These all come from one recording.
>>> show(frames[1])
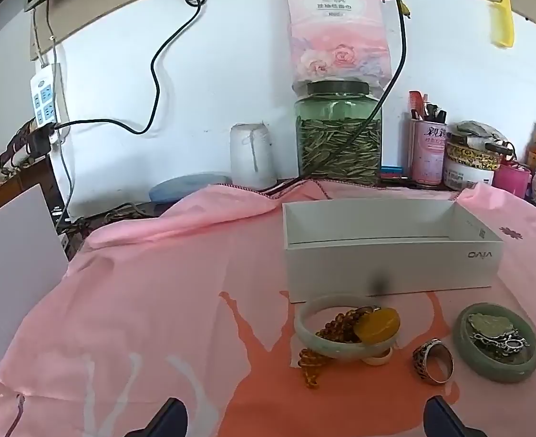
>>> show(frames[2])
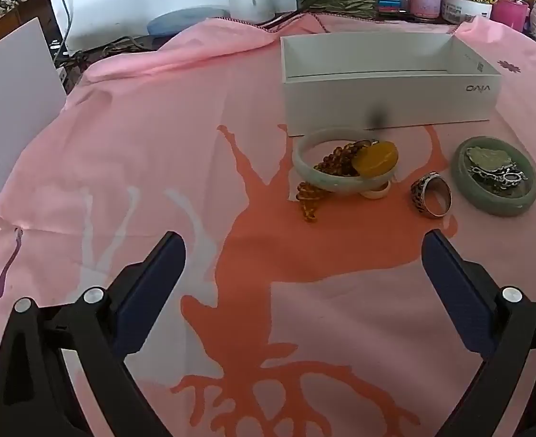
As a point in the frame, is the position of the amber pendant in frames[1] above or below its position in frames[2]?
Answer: below
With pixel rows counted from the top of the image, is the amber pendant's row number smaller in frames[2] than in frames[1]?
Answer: yes
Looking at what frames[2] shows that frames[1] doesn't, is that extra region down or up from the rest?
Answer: down
